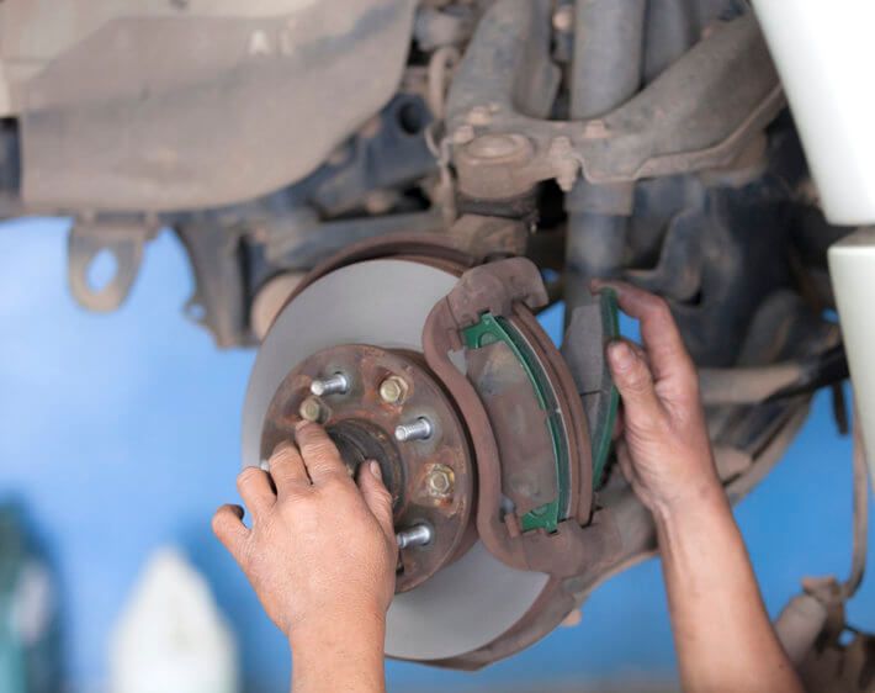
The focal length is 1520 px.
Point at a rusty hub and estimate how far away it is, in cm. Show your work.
Location: (372, 435)
Edge pixels: (318, 352), (468, 546)
Size in pixels = sqrt((468 - 318)**2 + (546 - 352)**2) = 245 px
Actual size ~ 16.6 cm
Distance = focal length * actual size / size in pixels = 1520 * 16.6 / 245 = 103.0 cm
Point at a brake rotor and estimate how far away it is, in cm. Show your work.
Location: (468, 448)
Edge pixels: (354, 248), (539, 636)
Size in pixels = sqrt((539 - 354)**2 + (636 - 248)**2) = 430 px
Actual size ~ 28.9 cm
Distance = focal length * actual size / size in pixels = 1520 * 28.9 / 430 = 102.2 cm
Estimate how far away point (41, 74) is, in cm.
131.3
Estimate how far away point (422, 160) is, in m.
1.346
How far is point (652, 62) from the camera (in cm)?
120.1
